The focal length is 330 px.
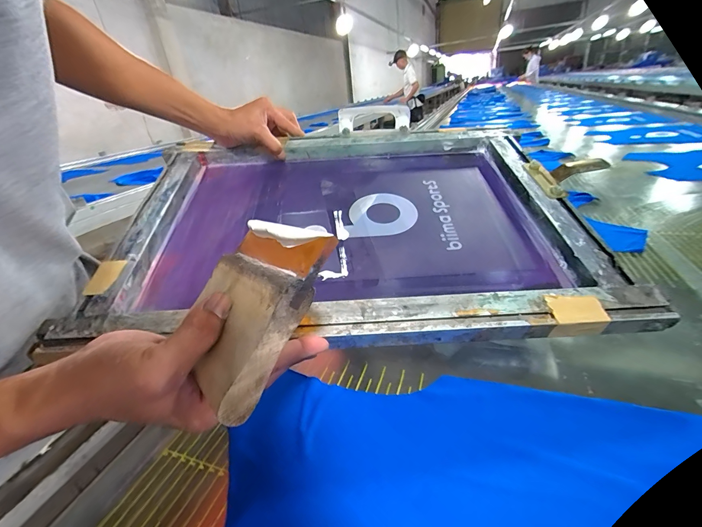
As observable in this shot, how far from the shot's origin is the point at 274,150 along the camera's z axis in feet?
1.697

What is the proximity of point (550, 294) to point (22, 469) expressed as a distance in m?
0.493

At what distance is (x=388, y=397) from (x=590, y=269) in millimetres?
241

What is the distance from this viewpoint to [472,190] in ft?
1.601

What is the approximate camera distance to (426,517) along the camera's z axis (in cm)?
22.5

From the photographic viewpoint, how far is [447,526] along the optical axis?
0.717 ft

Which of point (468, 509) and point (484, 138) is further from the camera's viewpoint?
point (484, 138)

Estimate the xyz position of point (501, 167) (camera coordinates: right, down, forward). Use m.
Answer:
(0.223, -0.143, 0.494)

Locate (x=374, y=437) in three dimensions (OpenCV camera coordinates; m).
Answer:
(0.019, 0.146, 0.279)

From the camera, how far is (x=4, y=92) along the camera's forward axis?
20.0 cm

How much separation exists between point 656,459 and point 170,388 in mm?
338

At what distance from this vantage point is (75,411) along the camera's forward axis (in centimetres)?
19.3

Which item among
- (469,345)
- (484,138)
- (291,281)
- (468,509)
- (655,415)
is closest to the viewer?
(291,281)

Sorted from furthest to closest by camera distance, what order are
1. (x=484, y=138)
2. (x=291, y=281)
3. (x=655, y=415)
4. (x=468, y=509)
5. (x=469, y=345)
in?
(x=484, y=138) > (x=469, y=345) > (x=655, y=415) > (x=468, y=509) > (x=291, y=281)

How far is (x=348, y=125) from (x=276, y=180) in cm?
15.1

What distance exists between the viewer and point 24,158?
0.223 metres

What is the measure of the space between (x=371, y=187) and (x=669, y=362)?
1.281 feet

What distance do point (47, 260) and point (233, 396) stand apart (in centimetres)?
23.7

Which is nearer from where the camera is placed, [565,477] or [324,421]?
[565,477]

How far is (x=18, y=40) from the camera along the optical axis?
0.198 m

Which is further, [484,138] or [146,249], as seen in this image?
[484,138]

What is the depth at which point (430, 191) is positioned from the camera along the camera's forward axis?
1.580 feet

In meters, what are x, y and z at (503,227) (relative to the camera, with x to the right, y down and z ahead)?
(0.193, -0.045, 0.421)
